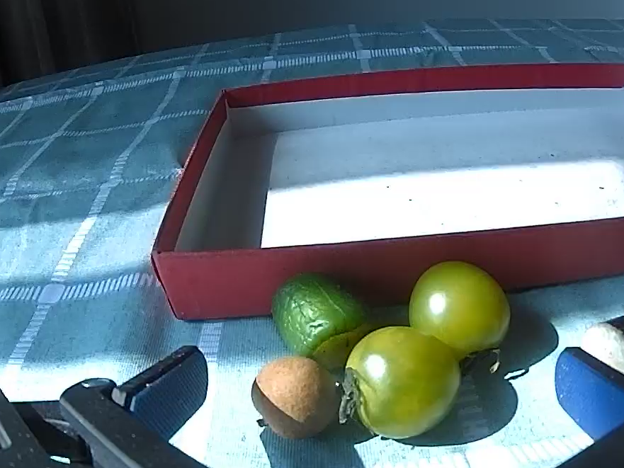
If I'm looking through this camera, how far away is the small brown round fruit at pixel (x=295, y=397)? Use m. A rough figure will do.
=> 0.15 meters
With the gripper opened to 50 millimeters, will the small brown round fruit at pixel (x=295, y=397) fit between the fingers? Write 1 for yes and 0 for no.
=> 1
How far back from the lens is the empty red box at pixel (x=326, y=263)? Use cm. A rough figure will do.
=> 19 centimeters
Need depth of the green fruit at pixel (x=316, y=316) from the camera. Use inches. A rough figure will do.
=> 7 inches
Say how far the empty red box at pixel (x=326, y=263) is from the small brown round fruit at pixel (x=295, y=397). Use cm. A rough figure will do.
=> 5 centimeters
